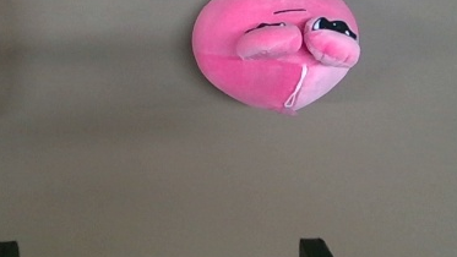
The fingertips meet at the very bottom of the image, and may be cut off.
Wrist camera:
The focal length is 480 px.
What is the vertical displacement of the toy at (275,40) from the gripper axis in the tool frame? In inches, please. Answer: up by 2.4
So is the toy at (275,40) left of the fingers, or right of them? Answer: right
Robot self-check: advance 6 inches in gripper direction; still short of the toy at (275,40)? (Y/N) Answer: Y
